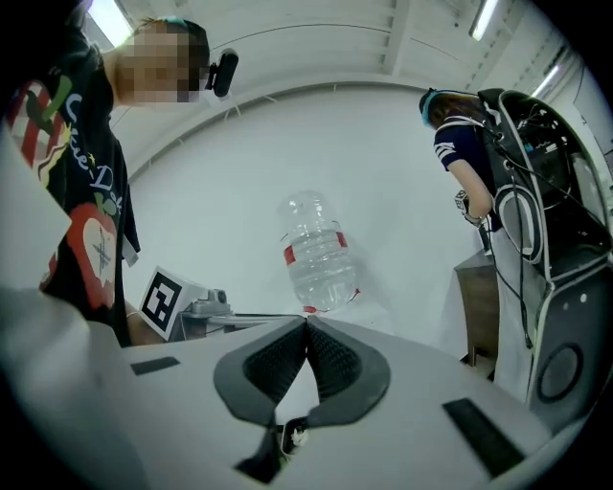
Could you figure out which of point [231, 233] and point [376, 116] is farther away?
point [376, 116]

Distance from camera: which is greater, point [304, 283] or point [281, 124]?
point [281, 124]

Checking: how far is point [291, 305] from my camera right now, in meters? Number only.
0.683

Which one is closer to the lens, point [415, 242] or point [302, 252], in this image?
point [302, 252]

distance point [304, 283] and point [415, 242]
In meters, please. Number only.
0.696

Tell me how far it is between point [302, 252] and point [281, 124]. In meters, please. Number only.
1.144

